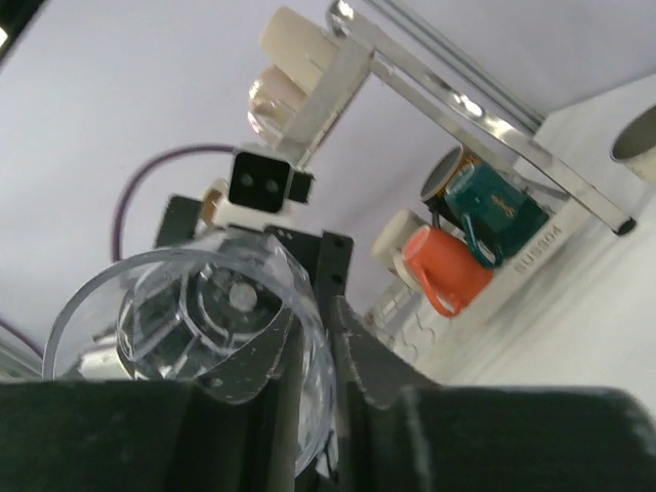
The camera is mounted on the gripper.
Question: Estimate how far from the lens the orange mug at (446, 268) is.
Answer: roughly 51.1 cm

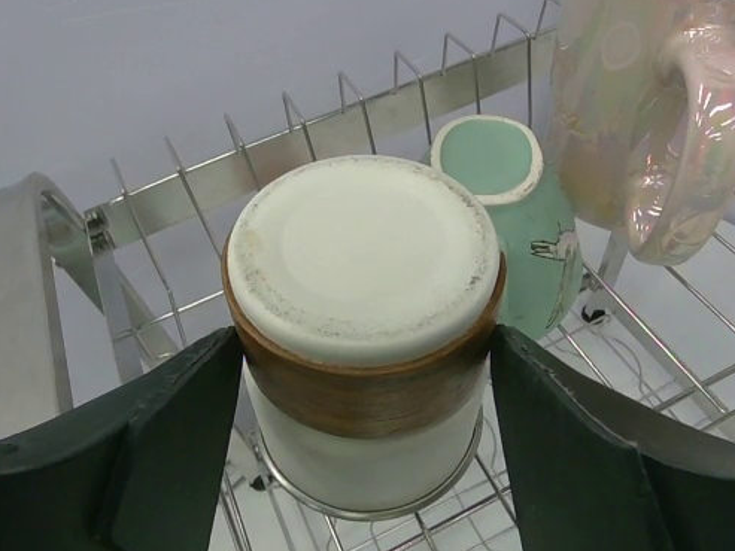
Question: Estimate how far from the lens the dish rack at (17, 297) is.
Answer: roughly 17.9 cm

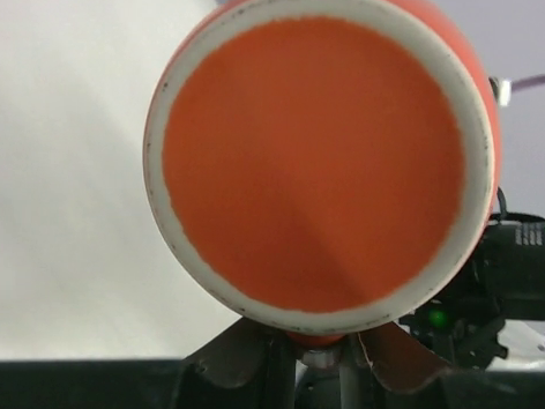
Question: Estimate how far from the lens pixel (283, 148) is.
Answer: roughly 7.6 cm

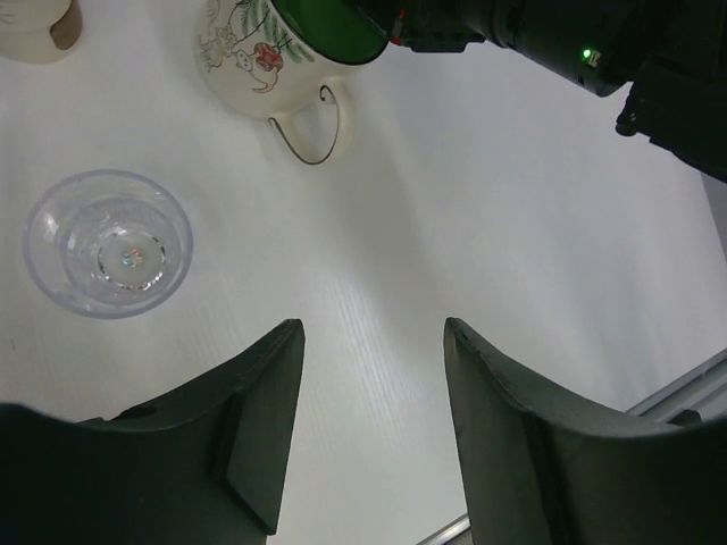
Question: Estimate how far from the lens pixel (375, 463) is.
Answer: roughly 38.1 cm

